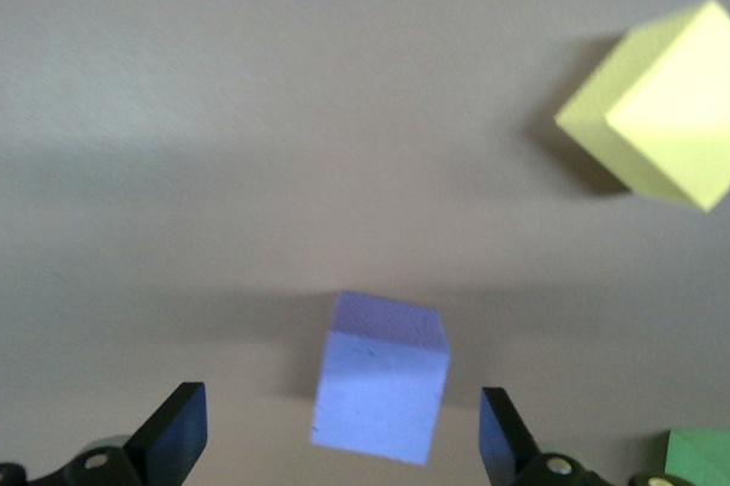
- If the robot turns its camera a little to the right, does the green block near x=714, y=460 move toward the middle of the view?
A. yes
B. no
- A.
- If this photo were mirrored horizontally, on which side of the yellow cube near x=664, y=111 would the gripper appear, right or left?
A. right
B. left
- A.
- Suppose the yellow cube near x=664, y=111 leans over sideways onto the purple block near x=386, y=355. Which side of the yellow cube near x=664, y=111 should be propped, left or right, camera's view?
A. right
B. left
- B.
- To widen the gap between the purple block near x=386, y=355 and the green block near x=714, y=460 by moving only the purple block near x=386, y=355, should it be shoved left or right in the image?
A. right
B. left
- B.
